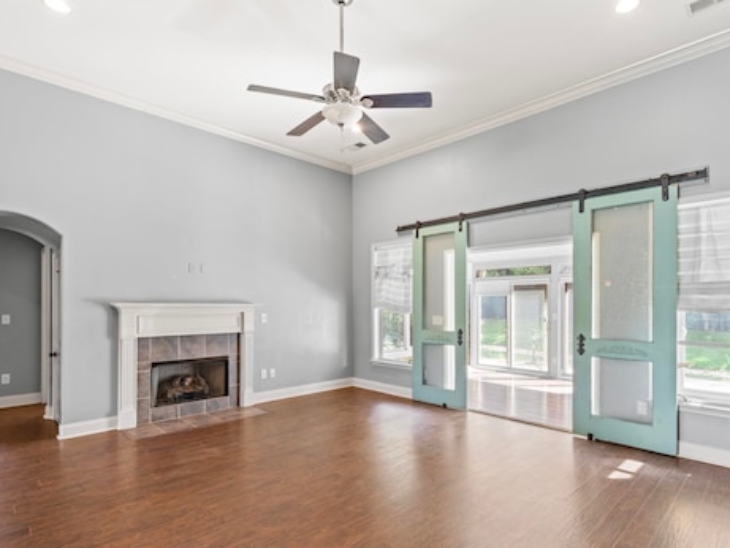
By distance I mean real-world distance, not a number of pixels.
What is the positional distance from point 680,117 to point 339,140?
418 cm

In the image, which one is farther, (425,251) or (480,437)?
(425,251)

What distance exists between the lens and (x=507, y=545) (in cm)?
238

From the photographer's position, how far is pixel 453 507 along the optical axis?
113 inches

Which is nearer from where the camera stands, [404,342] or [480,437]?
[480,437]

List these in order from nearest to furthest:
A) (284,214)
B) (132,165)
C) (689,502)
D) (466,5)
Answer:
1. (689,502)
2. (466,5)
3. (132,165)
4. (284,214)

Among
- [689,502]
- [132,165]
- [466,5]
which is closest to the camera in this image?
[689,502]

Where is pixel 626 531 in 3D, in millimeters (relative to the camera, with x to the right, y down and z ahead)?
(1667, 1640, 2483)

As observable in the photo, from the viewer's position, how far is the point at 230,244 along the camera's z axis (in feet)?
20.1

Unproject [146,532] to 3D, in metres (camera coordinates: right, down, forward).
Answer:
(-1.37, 1.65, 2.69)

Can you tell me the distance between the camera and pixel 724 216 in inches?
142

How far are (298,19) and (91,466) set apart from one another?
4.31m

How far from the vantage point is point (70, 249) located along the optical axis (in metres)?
4.92

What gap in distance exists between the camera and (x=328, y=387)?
23.0 ft

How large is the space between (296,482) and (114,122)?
4.60 meters

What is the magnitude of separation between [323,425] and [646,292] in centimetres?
381

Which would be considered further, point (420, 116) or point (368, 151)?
point (368, 151)

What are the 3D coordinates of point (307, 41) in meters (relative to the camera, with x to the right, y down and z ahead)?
(-0.50, -2.12, 4.07)

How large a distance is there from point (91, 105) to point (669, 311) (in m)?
6.53

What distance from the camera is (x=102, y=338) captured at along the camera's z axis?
505 cm

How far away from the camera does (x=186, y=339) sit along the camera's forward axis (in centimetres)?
560

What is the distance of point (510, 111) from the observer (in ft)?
17.2

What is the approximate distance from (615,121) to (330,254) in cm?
451
